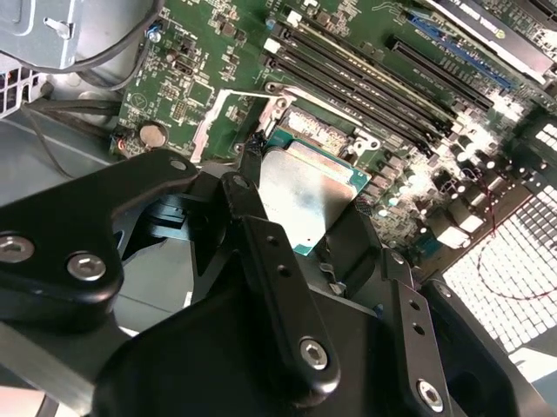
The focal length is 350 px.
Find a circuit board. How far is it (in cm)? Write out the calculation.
Pixel: (213, 64)
Edge pixels: (157, 39), (495, 152)
Size in pixels = √((495 - 157)² + (152 - 39)²) = 356 px
True size ≈ 27.4 cm
Distance = focal length × true size / size in pixels = 350 × 27.4 / 356 = 26.9 cm
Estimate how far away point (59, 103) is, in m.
0.27
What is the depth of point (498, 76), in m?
0.23
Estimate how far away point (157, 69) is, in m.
0.25
